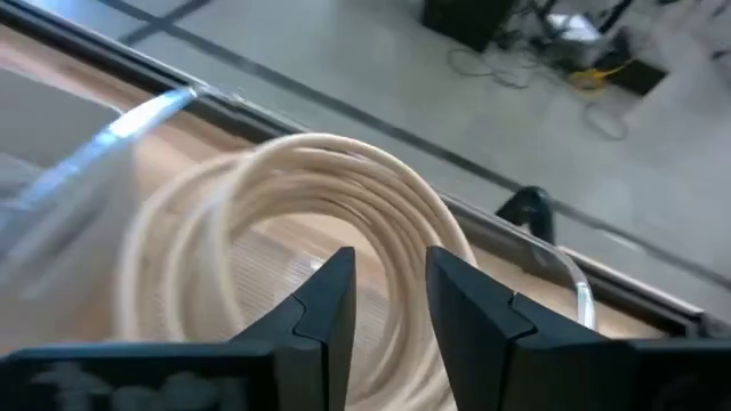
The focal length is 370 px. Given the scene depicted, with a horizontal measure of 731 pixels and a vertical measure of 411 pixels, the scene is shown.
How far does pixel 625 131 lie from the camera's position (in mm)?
2361

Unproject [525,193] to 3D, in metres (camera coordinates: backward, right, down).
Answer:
(-0.331, 0.145, -0.008)

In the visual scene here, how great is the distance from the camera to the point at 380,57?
2097 millimetres

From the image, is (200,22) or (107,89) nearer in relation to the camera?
(107,89)

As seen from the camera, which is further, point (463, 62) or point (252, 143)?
point (463, 62)

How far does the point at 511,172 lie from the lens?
181.9 cm

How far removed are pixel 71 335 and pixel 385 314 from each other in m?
0.19

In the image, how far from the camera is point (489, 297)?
76mm

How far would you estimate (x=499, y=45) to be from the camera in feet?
8.35

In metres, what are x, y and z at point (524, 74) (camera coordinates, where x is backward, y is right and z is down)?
(-2.437, 1.064, -0.843)

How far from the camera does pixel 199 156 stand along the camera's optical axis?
0.973 ft

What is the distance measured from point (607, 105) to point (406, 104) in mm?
1563

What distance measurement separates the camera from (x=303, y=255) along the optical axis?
10.65 inches

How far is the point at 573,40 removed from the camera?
2.56m

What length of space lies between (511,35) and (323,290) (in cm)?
286.5

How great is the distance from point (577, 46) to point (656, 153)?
0.91m

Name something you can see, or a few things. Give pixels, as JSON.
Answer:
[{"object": "cream cable coil", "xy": [308, 195]}]

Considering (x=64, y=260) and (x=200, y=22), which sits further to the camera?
(x=200, y=22)
